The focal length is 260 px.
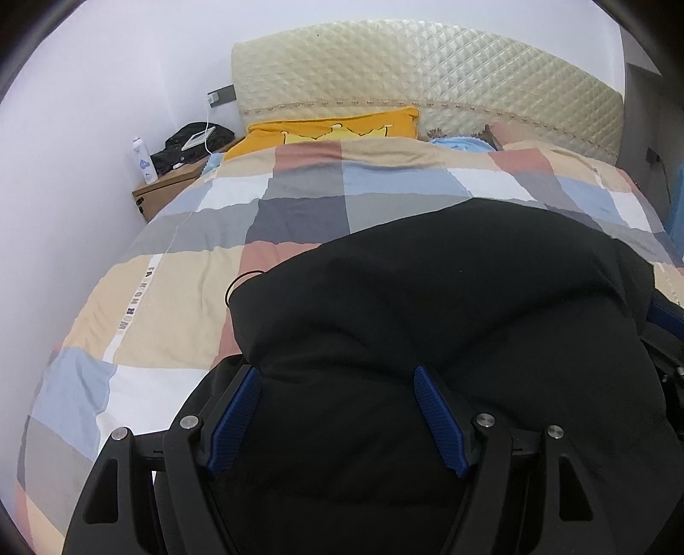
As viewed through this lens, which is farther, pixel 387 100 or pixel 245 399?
pixel 387 100

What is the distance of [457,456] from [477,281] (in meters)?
0.082

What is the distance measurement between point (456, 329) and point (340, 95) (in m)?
0.972

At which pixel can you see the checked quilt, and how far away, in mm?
(179,308), 320 mm

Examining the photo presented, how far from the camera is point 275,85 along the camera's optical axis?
2.379 ft

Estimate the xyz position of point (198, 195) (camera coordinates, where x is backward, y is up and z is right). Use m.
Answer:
(-0.587, 0.272, -0.373)

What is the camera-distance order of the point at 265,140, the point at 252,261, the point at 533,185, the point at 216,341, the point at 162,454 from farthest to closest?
1. the point at 265,140
2. the point at 533,185
3. the point at 252,261
4. the point at 216,341
5. the point at 162,454

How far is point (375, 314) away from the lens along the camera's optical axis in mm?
124

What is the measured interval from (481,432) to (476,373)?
4.6 centimetres

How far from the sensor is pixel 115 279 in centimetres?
39.5

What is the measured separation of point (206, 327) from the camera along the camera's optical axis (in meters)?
0.292

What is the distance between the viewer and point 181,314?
0.312 m

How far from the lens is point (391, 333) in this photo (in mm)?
120

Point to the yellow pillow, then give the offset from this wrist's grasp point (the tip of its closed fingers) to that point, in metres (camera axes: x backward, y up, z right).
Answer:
(334,127), offset (-0.543, 0.549, -0.015)

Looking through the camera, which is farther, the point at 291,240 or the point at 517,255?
the point at 291,240

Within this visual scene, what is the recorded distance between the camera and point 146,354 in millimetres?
266

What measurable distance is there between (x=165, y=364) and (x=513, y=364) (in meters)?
0.329

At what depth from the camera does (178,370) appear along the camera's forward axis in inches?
9.73

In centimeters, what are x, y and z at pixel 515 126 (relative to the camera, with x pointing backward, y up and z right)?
(-63.8, 62.5, 64.3)
